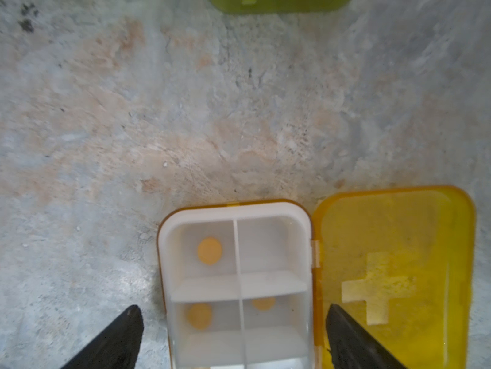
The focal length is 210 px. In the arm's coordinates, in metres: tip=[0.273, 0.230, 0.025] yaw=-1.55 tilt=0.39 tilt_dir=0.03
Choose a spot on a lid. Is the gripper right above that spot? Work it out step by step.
Lid: pixel (394, 239)
Going straight down, the gripper lands at: (232, 304)
Gap right in the picture ≈ 0.084 m
Gap up in the picture ≈ 0.029 m
Picture right, in the arm's axes = (cos(yaw), sin(yaw)) = (cos(-1.55), sin(-1.55)) = (0.021, -1.000)
Picture up, in the arm's axes = (-sin(yaw), cos(yaw)) = (1.000, 0.021)
Move = gap right · picture right + gap up · picture up = 0.084 · (0.021, -1.000) + 0.029 · (1.000, 0.021) = (0.031, -0.083) m
Goal = tip + move = (0.273, 0.230) + (0.031, -0.083) = (0.304, 0.147) m
Length of the move = √(0.031² + (-0.083)²) = 0.089 m
Lined up (within 0.02 m)? 0.089 ≥ 0.02, so no
